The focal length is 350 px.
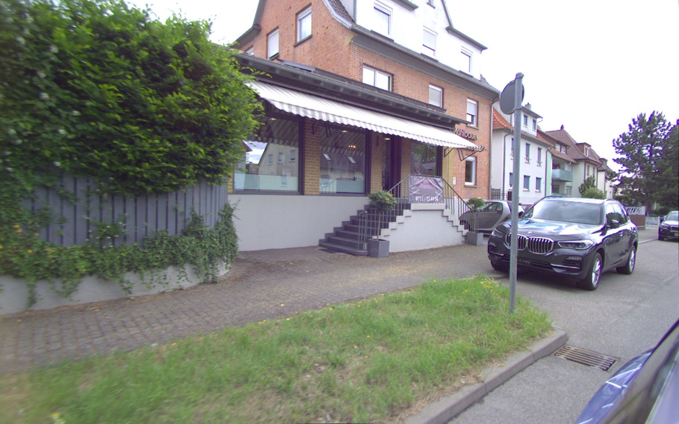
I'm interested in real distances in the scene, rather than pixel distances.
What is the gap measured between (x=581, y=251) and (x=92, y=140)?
778 cm

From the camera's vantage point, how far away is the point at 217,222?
226 inches

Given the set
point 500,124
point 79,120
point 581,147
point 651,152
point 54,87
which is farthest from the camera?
point 581,147

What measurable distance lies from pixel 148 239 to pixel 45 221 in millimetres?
1105

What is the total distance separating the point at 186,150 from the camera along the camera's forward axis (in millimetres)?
4933

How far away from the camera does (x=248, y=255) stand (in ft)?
25.2

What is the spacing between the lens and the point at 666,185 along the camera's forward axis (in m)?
37.0

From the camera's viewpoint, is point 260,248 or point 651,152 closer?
point 260,248

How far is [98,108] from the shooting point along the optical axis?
4224 millimetres

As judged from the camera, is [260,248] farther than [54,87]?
Yes

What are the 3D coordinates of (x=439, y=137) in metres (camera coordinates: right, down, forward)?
(3.16, -2.04, 10.62)

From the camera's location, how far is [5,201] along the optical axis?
3803 mm

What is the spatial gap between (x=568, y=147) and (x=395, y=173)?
46.3 m

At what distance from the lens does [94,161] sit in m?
4.31

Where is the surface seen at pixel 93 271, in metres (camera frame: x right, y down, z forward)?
(-2.98, 0.76, 4.33)

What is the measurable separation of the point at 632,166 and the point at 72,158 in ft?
167

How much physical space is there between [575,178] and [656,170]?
25.1ft

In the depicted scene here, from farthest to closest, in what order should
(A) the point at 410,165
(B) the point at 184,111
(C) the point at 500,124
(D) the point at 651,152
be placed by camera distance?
(D) the point at 651,152, (C) the point at 500,124, (A) the point at 410,165, (B) the point at 184,111

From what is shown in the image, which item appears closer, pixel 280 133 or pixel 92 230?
pixel 92 230

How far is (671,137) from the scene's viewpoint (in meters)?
37.8

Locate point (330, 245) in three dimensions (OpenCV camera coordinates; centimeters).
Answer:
(-11, 98, 943)

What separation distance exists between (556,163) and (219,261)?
2037 inches

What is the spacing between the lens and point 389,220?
31.5 feet
